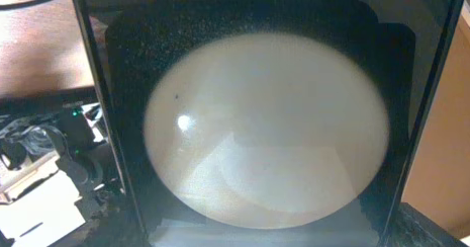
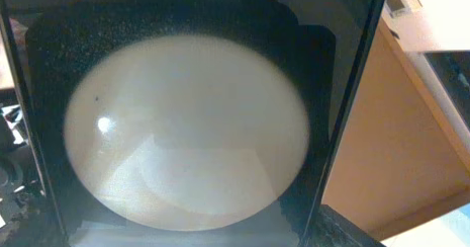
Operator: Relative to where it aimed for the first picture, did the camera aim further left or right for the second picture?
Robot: right
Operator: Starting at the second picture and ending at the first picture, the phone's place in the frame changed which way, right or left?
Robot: right
